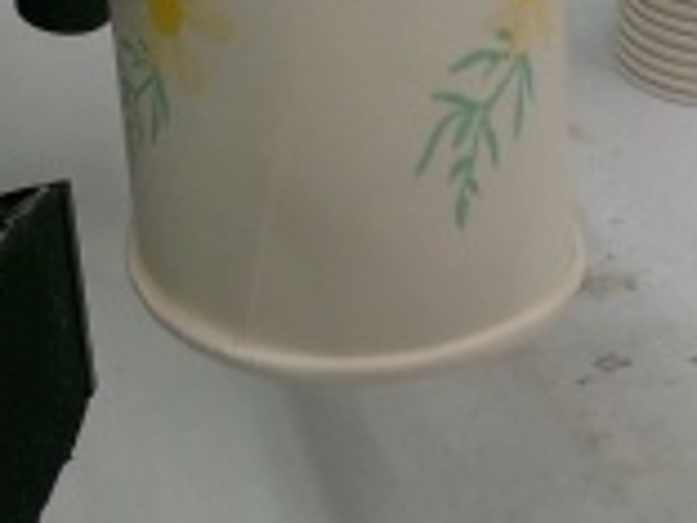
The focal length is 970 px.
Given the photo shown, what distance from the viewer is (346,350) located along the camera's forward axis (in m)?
0.12

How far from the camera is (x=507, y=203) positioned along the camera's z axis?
0.12 m

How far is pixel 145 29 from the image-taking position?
113mm

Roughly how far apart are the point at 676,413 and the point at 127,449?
0.14 metres

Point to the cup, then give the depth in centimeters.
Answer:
(346, 96), 10.6 centimeters

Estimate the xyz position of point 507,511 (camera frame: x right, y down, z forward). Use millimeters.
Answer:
(36, 57, 218)

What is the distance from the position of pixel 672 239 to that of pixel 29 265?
0.740 ft

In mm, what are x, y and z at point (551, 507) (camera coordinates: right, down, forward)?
(46, 56, 218)

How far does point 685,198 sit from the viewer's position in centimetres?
29.8

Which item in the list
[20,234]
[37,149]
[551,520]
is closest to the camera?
[20,234]

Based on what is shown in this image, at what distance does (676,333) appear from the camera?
0.26 m

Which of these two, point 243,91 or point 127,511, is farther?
point 127,511

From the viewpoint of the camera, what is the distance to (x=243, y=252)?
0.385ft

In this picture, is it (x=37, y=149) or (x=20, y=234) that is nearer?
(x=20, y=234)

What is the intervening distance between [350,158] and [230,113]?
0.048ft

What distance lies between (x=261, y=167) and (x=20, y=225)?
28 mm

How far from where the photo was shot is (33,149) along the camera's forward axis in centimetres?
34.6

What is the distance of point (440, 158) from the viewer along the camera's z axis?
0.362ft
